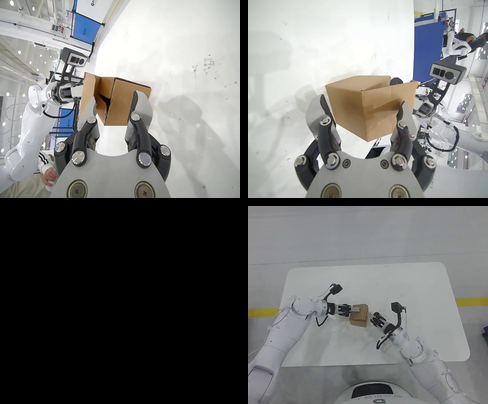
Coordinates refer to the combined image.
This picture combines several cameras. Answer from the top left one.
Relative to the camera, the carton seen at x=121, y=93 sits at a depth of 0.15 m.
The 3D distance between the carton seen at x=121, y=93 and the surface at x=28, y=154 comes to 0.42 m.
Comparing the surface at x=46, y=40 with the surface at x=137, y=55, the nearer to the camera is the surface at x=137, y=55.
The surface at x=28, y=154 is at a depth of 0.31 m.
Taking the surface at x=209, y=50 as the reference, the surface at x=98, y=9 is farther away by 2.40 m.
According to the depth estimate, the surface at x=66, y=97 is 0.22 m from the camera.
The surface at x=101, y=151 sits 0.34 m from the camera.
